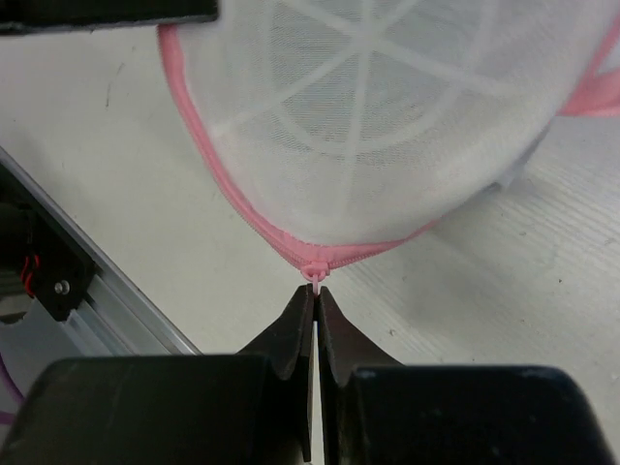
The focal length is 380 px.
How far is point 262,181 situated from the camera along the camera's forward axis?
5.79 inches

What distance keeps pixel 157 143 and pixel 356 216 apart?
0.823 ft

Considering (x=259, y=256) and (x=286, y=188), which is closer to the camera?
(x=286, y=188)

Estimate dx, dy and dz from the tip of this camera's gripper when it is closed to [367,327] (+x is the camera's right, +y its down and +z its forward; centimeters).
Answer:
(3.4, 4.1, 10.3)

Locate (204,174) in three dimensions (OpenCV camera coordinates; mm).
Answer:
(-90, -51, 304)

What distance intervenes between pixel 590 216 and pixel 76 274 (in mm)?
403

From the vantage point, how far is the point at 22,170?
0.399m

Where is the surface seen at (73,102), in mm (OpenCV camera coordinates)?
(-238, -133, 367)

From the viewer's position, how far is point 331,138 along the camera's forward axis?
13.8cm

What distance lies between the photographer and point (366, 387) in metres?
0.034

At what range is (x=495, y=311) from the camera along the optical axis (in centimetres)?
22.2

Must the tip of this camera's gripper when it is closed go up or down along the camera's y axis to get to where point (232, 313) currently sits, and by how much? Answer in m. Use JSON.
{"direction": "down", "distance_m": 0.040}

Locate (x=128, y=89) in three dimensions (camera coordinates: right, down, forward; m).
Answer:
(-0.169, -0.133, 0.337)

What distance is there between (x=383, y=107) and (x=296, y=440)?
0.110 meters

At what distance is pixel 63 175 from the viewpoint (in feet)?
1.227

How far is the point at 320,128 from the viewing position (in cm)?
13.9

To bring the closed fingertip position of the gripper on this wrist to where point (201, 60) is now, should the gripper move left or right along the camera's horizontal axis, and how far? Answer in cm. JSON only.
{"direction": "left", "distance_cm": 4.6}

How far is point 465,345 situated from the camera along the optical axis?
9.00 inches

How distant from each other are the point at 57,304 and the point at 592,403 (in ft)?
1.408

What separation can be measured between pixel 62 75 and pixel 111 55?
70 mm

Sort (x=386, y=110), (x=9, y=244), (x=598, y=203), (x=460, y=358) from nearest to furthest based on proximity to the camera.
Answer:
(x=386, y=110) < (x=598, y=203) < (x=460, y=358) < (x=9, y=244)

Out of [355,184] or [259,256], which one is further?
[259,256]

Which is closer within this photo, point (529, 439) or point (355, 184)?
point (529, 439)

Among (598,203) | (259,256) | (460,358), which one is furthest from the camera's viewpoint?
(259,256)

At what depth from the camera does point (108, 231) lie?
350 mm

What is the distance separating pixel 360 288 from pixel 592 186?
0.144m

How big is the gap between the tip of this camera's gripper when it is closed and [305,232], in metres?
0.022
